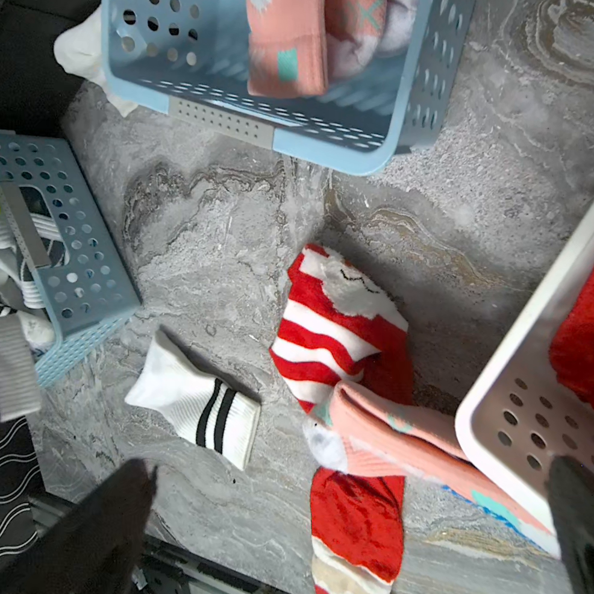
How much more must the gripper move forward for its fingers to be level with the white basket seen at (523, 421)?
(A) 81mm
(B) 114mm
A
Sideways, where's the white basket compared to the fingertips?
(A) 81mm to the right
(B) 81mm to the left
A
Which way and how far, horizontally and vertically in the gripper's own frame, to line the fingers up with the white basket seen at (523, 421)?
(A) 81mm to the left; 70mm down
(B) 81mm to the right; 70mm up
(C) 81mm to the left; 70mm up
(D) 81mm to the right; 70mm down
D
